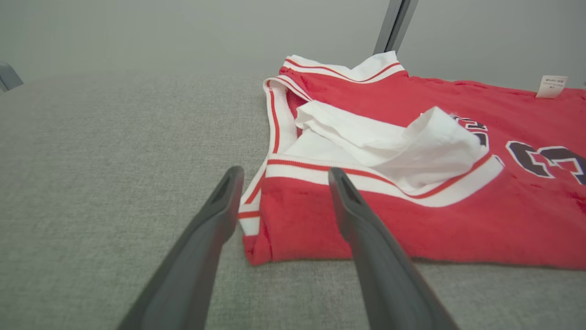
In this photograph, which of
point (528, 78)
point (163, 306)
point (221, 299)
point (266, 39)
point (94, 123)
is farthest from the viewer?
point (528, 78)

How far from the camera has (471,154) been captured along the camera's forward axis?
13.3 cm

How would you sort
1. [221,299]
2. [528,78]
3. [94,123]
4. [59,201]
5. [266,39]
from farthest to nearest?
[528,78], [266,39], [94,123], [59,201], [221,299]

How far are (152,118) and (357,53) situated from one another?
21.03 inches

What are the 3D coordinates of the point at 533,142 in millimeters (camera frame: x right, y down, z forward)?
(233, -14, 207)

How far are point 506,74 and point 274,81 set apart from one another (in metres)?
0.784

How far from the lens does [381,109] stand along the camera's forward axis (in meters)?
0.231

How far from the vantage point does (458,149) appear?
0.431ft

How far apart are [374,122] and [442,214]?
8.2 cm

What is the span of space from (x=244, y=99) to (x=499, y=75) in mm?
795

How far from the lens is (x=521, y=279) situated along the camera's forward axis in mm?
123

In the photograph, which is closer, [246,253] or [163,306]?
[163,306]

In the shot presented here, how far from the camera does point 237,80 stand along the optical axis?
27.8 cm

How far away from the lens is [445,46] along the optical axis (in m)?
0.577

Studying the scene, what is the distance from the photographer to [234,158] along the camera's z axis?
172 mm

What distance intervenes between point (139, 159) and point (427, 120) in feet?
0.665

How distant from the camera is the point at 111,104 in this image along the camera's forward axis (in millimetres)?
224

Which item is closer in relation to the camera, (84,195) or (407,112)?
(84,195)

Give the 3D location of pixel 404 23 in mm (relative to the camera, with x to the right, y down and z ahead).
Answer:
(273, -328, 538)

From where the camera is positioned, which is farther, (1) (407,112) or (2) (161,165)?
(1) (407,112)

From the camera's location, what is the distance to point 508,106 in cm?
26.6

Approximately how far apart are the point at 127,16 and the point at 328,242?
65.9 cm

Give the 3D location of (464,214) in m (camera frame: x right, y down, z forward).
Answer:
(0.102, 0.034, 0.130)
